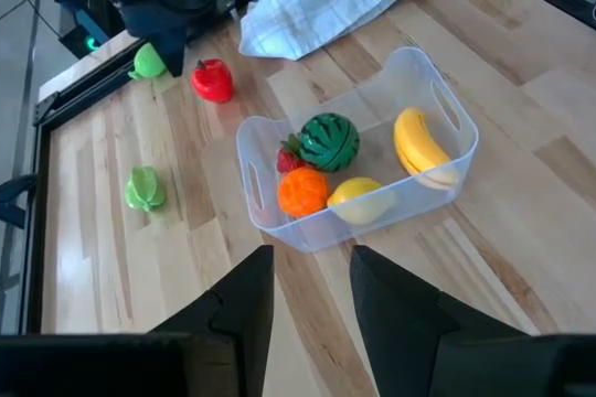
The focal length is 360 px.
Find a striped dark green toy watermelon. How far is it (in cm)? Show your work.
Location: (329, 136)
Edges: (311, 165), (347, 118)
Size in the image = √((347 − 311)² + (165 − 118)²) = 59 px
Physical size ≈ 5.8 cm
Distance = focal length × physical size ÷ size in the image = 360 × 5.8 ÷ 59 = 35.4 cm
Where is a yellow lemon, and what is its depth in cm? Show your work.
Location: (363, 211)
Edges: (344, 182), (378, 217)
Size in the image = √((378 − 344)² + (217 − 182)²) = 49 px
Physical size ≈ 4.3 cm
Distance = focal length × physical size ÷ size in the image = 360 × 4.3 ÷ 49 = 31.6 cm
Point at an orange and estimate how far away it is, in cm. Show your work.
Location: (301, 193)
Edges: (279, 200), (326, 184)
Size in the image = √((326 − 279)² + (200 − 184)²) = 50 px
Physical size ≈ 4.8 cm
Distance = focal length × physical size ÷ size in the image = 360 × 4.8 ÷ 50 = 34.6 cm
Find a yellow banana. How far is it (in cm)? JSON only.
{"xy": [422, 154], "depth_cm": 31.8}
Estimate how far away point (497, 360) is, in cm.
4.6
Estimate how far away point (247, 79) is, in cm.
52.0
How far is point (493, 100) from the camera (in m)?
0.36
